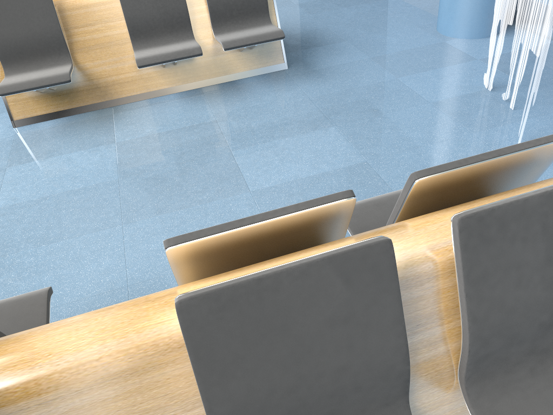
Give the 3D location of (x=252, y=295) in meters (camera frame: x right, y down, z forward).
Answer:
(-0.05, 0.19, 1.01)

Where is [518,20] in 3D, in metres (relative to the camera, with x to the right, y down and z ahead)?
(1.52, -1.17, 3.01)

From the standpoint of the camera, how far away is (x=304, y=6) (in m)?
5.60

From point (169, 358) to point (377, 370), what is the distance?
0.49m

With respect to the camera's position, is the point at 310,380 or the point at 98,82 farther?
the point at 98,82

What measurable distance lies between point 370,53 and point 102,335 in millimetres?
3801

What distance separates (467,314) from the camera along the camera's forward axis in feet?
3.79

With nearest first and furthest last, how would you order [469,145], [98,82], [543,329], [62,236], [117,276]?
[543,329] → [117,276] → [62,236] → [469,145] → [98,82]

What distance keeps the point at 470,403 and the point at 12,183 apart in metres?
2.96

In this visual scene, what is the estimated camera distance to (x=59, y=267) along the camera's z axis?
7.96 feet

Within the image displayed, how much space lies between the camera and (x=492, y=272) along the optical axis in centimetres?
115

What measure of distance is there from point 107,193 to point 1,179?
2.73 ft

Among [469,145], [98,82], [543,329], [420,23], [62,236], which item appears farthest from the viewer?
[420,23]

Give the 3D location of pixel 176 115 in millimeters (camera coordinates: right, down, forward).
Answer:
(-760, -698, 3654)

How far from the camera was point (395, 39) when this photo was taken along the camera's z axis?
448 centimetres

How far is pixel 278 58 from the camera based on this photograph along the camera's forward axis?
4.13 m

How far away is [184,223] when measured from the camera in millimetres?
2611

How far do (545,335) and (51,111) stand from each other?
146 inches

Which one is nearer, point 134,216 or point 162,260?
point 162,260

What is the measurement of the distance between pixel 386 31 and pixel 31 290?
3901 millimetres

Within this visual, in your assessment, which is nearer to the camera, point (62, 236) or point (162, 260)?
point (162, 260)

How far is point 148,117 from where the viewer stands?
368 cm

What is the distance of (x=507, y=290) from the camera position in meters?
1.17
